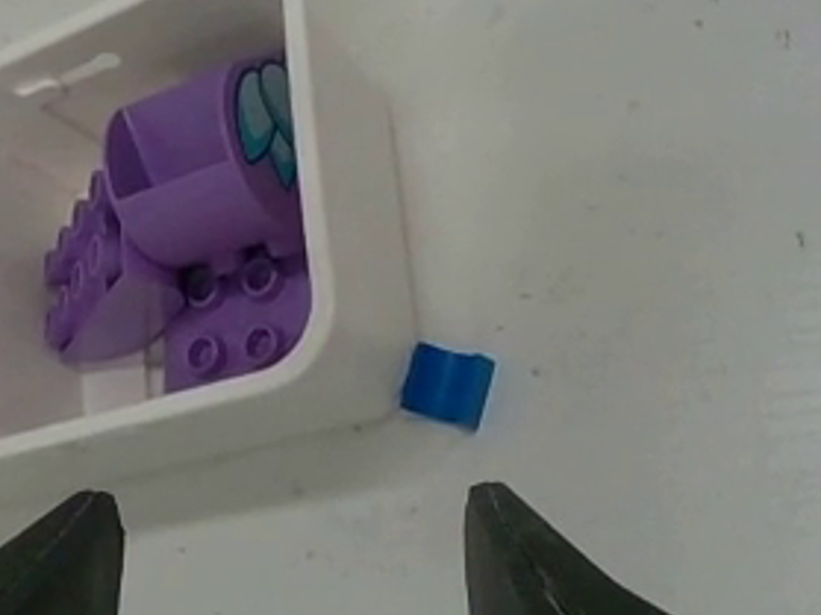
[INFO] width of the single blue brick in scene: 18 mm
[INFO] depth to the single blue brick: 257 mm
